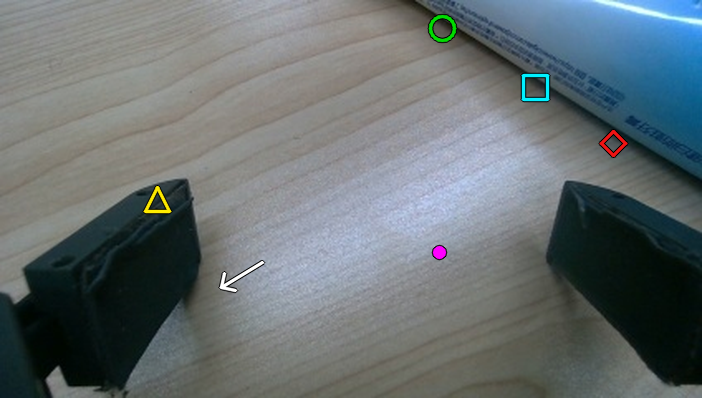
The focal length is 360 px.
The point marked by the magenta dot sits 0.102 meters from the camera.
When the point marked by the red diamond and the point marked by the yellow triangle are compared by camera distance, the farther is the point marked by the red diamond.
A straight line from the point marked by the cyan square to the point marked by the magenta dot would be 0.070 meters long.
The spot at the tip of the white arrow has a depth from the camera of 0.097 meters.
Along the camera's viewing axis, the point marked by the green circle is 0.133 meters out.
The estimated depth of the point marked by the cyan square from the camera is 0.124 meters.
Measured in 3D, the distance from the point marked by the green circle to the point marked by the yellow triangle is 0.114 meters.
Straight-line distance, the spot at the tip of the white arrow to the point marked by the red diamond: 0.130 meters.
